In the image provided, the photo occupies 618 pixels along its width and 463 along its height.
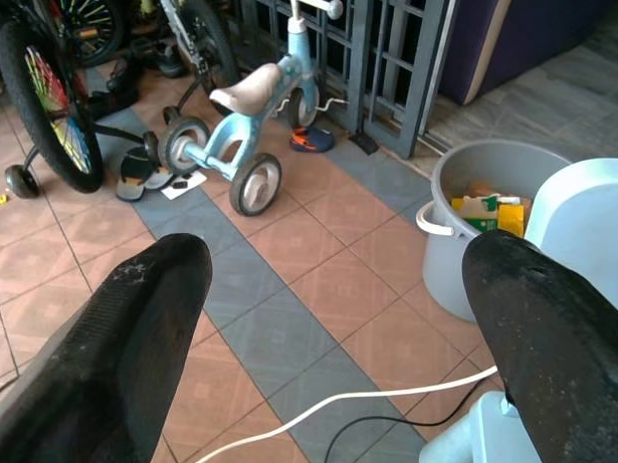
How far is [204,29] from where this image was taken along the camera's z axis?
4.060 ft

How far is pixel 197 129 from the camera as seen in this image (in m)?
1.181

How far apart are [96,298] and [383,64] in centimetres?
125.1

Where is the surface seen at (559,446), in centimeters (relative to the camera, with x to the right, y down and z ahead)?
(4.2, 3.6, 6.7)

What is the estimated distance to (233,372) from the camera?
2.845 ft

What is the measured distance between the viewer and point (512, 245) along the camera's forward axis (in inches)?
3.38

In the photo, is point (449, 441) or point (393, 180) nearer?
point (449, 441)

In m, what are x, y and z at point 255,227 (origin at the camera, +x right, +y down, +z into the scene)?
(-0.144, -0.011, 1.110)

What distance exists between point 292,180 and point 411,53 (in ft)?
1.593

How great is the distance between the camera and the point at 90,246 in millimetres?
1079

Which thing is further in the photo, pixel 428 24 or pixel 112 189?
pixel 112 189

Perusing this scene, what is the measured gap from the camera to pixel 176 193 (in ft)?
3.912

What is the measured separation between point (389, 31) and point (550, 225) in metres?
0.975

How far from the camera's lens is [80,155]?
1.145m

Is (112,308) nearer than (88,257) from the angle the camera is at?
Yes

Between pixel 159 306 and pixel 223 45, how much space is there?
1.248 m

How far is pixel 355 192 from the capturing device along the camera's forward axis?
3.872 ft

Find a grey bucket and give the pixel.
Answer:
(456,264)
